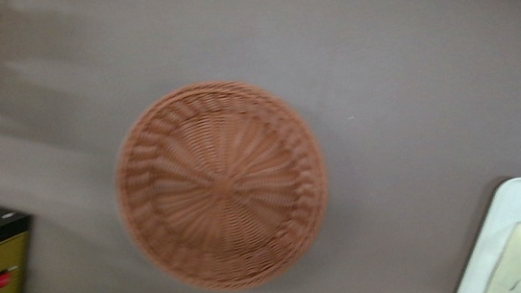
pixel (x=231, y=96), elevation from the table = 44mm.
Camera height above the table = 562mm.
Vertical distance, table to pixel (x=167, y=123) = 31mm.
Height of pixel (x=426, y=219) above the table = 0mm.
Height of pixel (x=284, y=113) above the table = 55mm.
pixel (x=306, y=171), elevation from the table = 33mm.
